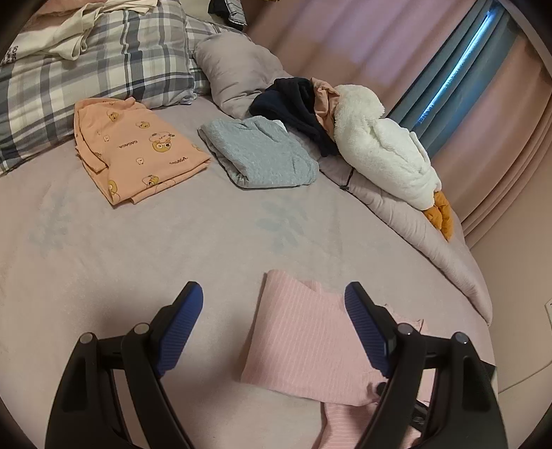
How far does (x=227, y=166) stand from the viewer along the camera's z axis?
0.334 meters

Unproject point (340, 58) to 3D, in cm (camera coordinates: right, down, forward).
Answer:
(33.8, -88.4, 85.9)

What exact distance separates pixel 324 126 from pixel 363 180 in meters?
0.168

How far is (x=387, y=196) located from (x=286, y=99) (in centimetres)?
35.8

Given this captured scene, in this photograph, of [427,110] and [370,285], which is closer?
[370,285]

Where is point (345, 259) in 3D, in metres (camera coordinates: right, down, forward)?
(0.114, 0.057, 0.337)

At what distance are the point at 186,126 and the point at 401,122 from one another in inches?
42.84

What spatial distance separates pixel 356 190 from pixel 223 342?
47.8cm

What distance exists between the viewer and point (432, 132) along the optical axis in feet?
2.885

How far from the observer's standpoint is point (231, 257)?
23.6 centimetres

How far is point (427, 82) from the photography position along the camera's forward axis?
2.408ft

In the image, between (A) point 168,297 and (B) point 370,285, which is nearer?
(A) point 168,297

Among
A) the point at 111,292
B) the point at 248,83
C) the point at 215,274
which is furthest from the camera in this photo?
the point at 248,83

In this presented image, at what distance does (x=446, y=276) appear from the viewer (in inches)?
21.38

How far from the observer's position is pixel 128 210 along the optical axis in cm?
20.2

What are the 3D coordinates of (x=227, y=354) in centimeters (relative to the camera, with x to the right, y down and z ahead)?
(-4.2, 11.4, 16.1)

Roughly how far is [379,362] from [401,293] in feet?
1.207

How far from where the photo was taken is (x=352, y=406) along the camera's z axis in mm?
161

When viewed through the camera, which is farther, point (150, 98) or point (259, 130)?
point (259, 130)

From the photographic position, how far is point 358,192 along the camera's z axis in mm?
525

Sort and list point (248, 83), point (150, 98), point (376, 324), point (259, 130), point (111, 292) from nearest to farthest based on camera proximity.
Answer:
point (376, 324) → point (111, 292) → point (150, 98) → point (259, 130) → point (248, 83)

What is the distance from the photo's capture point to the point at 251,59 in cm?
48.0

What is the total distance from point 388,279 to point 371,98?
40.0 cm
